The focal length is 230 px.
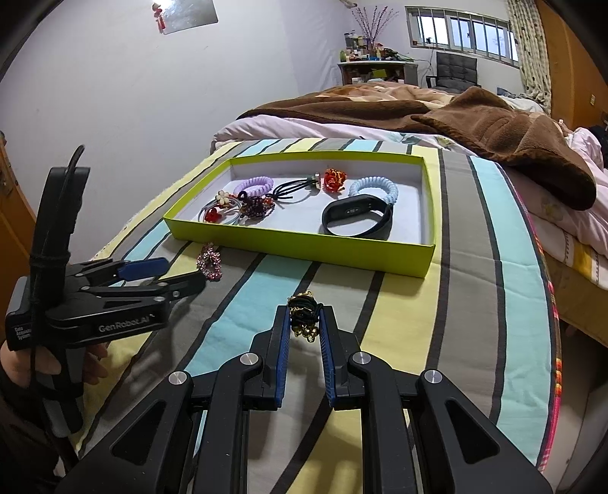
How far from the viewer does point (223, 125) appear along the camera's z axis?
50.99 inches

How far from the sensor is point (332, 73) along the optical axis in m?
1.79

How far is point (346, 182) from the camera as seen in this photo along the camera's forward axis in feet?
0.88

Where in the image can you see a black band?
[357, 220]

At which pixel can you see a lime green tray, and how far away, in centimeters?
(296,243), 18.2 centimeters

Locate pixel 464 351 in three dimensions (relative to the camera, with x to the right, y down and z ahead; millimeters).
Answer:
(102, 61, 113)

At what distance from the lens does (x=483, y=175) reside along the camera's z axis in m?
0.24

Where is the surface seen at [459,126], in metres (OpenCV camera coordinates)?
(0.391, -0.321, 0.418)

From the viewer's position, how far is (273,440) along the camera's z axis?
10.1 cm

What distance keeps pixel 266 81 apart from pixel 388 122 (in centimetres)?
127.0

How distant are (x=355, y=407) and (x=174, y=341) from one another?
15.3cm

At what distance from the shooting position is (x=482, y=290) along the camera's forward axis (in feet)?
0.45

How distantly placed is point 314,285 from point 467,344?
4.69 inches

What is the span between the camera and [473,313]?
12.8 centimetres

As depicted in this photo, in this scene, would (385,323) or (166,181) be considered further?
(166,181)

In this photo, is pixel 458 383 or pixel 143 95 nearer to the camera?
pixel 458 383

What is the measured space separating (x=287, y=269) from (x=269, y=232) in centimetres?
3.4

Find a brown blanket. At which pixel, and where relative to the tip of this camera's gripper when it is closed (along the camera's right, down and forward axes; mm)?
(475, 118), offset (464, -404, 286)

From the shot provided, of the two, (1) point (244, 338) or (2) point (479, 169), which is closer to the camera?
(1) point (244, 338)

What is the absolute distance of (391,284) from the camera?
16.2 centimetres
